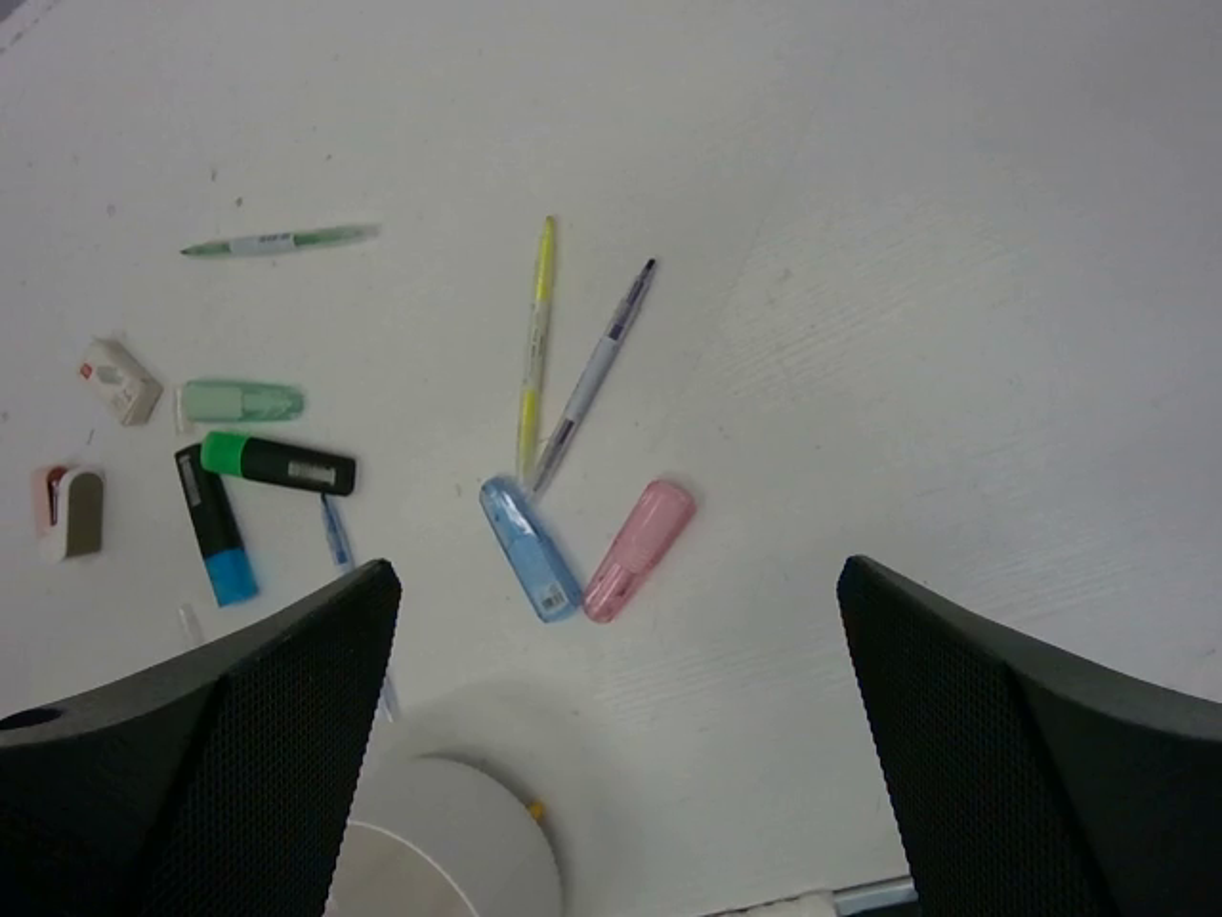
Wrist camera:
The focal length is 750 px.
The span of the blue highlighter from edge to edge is 2.6 centimeters.
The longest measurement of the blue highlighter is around 8.6 centimeters.
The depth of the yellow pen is 40.8 centimeters.
